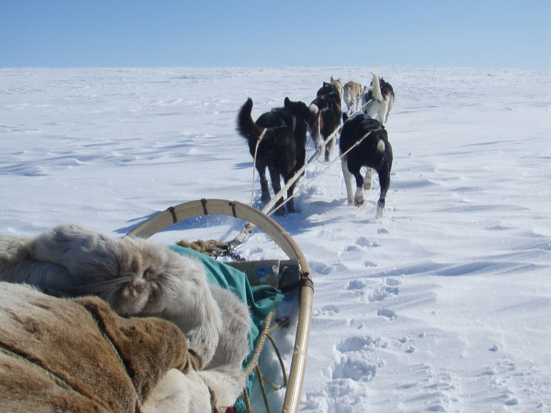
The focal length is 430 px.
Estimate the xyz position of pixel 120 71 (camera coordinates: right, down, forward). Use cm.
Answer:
(-1235, -1077, 3400)

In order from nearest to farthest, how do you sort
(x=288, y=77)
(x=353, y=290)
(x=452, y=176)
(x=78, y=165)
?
1. (x=353, y=290)
2. (x=452, y=176)
3. (x=78, y=165)
4. (x=288, y=77)

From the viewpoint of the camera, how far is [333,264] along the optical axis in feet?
10.5

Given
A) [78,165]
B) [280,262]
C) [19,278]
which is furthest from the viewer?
[78,165]

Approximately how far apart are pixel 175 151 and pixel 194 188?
9.35 feet

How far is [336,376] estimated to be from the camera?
199 cm

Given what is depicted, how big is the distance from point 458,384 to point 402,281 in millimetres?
1016

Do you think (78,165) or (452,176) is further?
(78,165)

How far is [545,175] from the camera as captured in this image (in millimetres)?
5090

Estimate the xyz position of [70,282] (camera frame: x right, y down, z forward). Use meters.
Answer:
(-0.48, 0.18, 0.99)

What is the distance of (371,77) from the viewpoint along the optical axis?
24.1 m

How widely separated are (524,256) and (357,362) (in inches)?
64.7

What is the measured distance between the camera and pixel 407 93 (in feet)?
59.7

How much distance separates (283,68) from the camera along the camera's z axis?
122ft

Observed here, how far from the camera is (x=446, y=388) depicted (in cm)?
182

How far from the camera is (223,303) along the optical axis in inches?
51.7

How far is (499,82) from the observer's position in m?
22.2

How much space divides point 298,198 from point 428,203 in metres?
1.48

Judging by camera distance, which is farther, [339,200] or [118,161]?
[118,161]

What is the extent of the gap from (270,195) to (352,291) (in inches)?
91.1

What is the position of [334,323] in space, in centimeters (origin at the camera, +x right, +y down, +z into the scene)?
(33, 66, 239)

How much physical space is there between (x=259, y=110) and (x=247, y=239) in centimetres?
940

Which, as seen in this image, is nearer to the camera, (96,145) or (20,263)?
(20,263)
